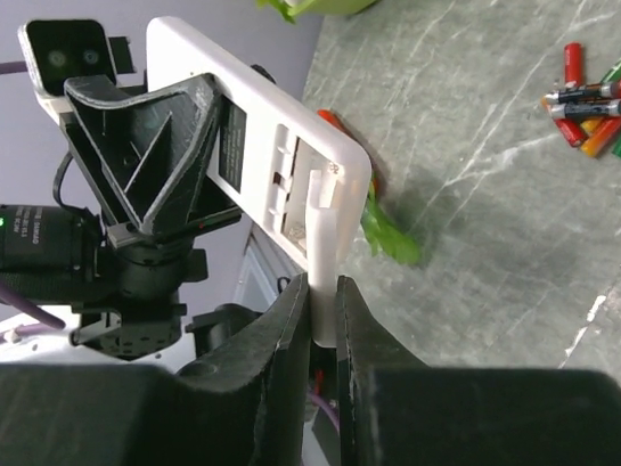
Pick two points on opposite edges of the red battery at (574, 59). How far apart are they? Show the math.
Actual size ≈ 3.0 cm
Endpoints: (574, 42), (574, 87)
Apparent size = 87 - 42 = 45 px
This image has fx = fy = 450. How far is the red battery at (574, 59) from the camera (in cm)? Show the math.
Depth = focal length × actual size / apparent size = 450 × 3.0 / 45 = 30.0 cm
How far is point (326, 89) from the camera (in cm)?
59.4
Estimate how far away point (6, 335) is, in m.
0.349
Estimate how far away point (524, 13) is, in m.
0.334
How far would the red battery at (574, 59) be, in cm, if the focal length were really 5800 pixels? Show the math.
Depth = focal length × actual size / apparent size = 5800 × 3.0 / 45 = 386.7 cm
